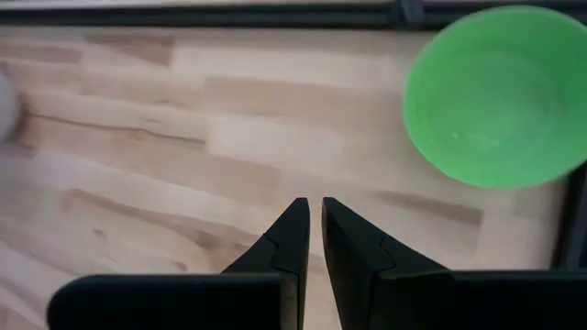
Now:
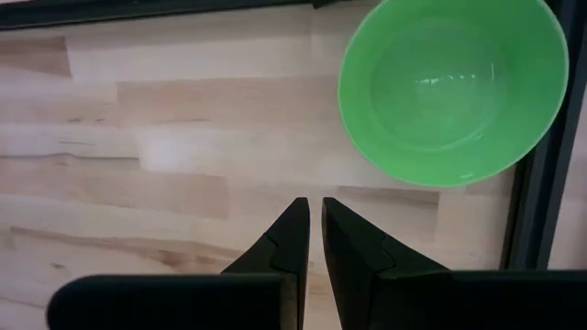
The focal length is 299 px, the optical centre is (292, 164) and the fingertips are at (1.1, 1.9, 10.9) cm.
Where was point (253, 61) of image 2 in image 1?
[326, 72]
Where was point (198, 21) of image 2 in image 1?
[287, 35]
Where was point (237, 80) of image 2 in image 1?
[309, 85]
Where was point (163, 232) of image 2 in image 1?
[206, 213]
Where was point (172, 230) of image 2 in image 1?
[215, 212]
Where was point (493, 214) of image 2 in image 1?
[540, 239]
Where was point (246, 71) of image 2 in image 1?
[319, 78]
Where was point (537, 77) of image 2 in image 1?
out of view
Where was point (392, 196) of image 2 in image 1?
[433, 207]
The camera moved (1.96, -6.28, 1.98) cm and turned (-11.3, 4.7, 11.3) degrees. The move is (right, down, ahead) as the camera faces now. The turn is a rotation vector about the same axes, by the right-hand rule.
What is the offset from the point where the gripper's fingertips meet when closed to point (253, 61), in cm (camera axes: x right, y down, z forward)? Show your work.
In image 1: (326, 72)
Lens distortion: small
Without the rotation = (326, 72) rotated by (11.3, -4.7, -11.3) degrees = (277, 0)
Parallax in y = 0 - 61 = -61 px
Pixels from centre = 0 - 164 = -164 px
Depth = (focal length · move down - pixels from centre · move ahead) / parallax = (299 · (-6.28) - (-164) · 1.98) / (-61) = (-1877.72 - (-324.72)) / (-61) = -1553 / (-61) = 25.5 cm
Right of the camera = (x - centre x) · depth / focal length = (253 - 292) · 25.5 / 299 = -3.3 cm
Down from the camera = (y - centre y) · depth / focal length = (61 - 164) · 25.5 / 299 = -8.8 cm
Offset = (right, down, depth) - fingertips = (-3.3, -8.8, 25.5) - (1.1, 1.9, 10.9) = (-4.4, -10.7, 14.6) cm
Between the fingers? no
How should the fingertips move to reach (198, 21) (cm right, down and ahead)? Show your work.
In image 1: (287, 35)
Lens distortion: small
Without the rotation = (287, 35) rotated by (11.3, -4.7, -11.3) degrees = (226, -37)
Parallax in y = -37 - 21 = -58 px
Pixels from centre = -37 - 164 = -201 px
Depth = (focal length · move down - pixels from centre · move ahead) / parallax = (299 · (-6.28) - (-201) · 1.98) / (-58) = (-1877.72 - (-397.98)) / (-58) = -1479.74 / (-58) = 25.5 cm
Right of the camera = (x - centre x) · depth / focal length = (198 - 292) · 25.5 / 299 = -8.0 cm
Down from the camera = (y - centre y) · depth / focal length = (21 - 164) · 25.5 / 299 = -12.2 cm
Offset = (right, down, depth) - fingertips = (-8.0, -12.2, 25.5) - (1.1, 1.9, 10.9) = (-9.1, -14.1, 14.6) cm
Between the fingers? no
